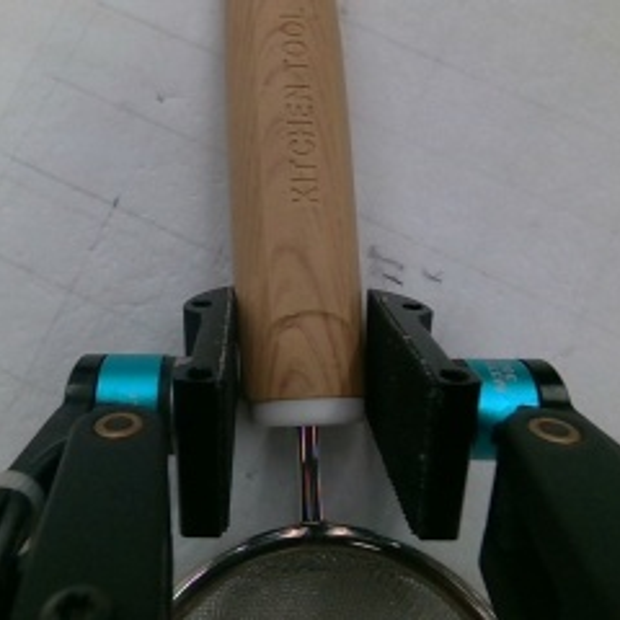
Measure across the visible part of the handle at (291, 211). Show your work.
Physical span ~ 2.0 cm
Edges: (230, 215), (354, 208)
Span in pixels = sqrt((354 - 230)**2 + (215 - 208)**2) = 124 px
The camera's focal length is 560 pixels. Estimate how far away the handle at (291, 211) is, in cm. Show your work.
Depth = focal length * physical span / span in pixels = 560 * 2.0 / 124 = 9.0 cm
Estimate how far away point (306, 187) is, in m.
0.09
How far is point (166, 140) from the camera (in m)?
0.12
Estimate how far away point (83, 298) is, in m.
0.11
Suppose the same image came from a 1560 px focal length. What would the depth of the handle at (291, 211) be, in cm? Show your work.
Depth = focal length * physical span / span in pixels = 1560 * 2.0 / 124 = 25.2 cm
